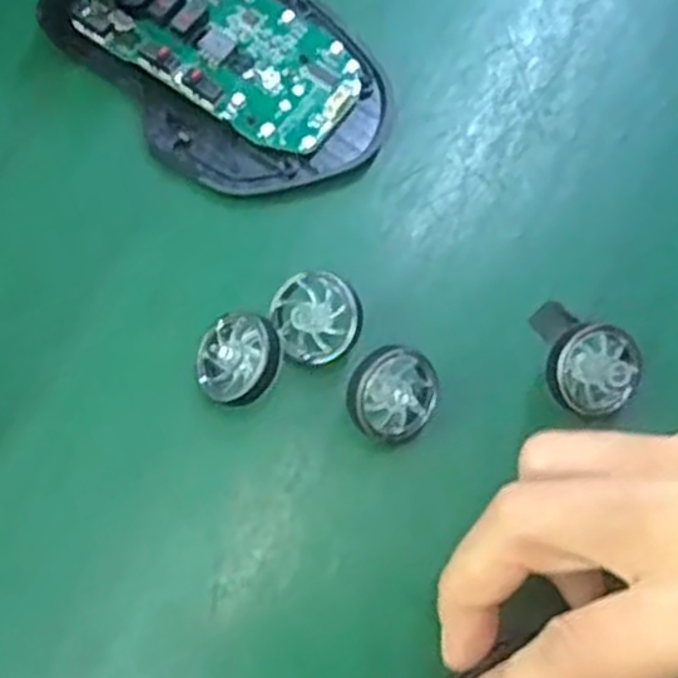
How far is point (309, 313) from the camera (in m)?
0.257
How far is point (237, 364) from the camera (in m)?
0.252
